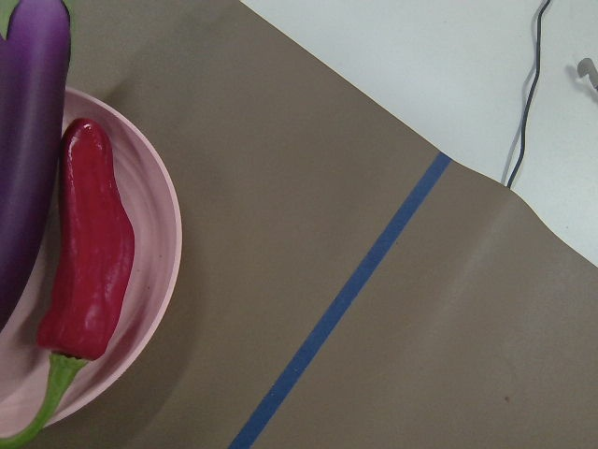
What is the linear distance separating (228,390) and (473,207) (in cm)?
20.4

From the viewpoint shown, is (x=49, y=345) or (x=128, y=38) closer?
(x=49, y=345)

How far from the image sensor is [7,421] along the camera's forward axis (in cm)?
22.1

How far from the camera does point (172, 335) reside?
260 millimetres

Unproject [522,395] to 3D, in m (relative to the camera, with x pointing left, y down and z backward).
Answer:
(-0.143, 0.108, -0.277)

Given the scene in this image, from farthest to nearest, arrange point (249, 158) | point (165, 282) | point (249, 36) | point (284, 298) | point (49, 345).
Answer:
point (249, 36), point (249, 158), point (284, 298), point (165, 282), point (49, 345)

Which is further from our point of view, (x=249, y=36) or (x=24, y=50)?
(x=249, y=36)

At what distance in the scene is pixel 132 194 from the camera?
0.269 metres

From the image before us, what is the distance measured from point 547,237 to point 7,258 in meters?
0.335

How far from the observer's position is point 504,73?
1.495 feet

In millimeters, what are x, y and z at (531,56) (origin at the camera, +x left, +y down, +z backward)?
(-251, -183, -467)

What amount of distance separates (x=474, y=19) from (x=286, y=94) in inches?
11.24

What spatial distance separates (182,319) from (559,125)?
42.0cm

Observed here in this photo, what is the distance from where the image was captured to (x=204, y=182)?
28.6cm

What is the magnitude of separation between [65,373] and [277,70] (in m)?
0.234

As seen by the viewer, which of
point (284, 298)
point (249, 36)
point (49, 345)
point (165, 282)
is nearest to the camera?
point (49, 345)

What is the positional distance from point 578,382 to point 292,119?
10.24 inches

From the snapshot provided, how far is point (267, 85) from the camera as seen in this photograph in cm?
31.1

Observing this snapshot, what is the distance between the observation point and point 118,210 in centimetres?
24.2

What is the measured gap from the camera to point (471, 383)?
275 mm

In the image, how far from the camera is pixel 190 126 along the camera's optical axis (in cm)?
29.5

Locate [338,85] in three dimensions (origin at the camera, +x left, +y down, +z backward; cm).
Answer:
(-2.9, -10.3, -31.7)

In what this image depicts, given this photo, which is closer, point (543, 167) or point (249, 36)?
point (249, 36)
